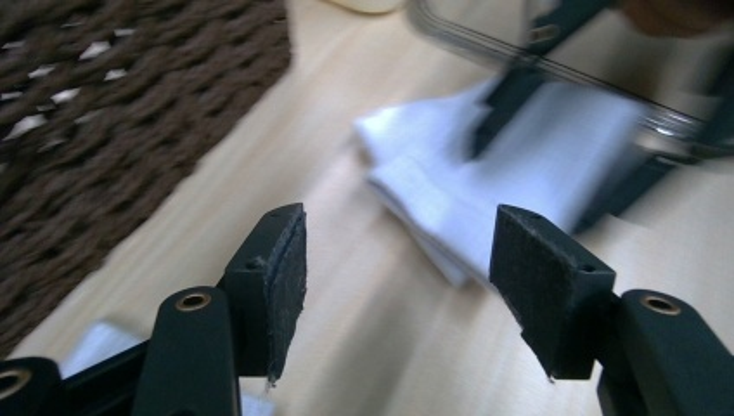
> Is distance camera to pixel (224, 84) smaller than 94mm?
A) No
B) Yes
A
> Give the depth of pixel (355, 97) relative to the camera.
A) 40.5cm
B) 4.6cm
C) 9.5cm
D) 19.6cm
D
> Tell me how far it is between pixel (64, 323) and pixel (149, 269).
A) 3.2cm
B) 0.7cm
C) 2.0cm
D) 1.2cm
A
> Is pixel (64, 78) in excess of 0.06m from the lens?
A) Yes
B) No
A
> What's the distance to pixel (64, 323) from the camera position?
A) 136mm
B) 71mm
A
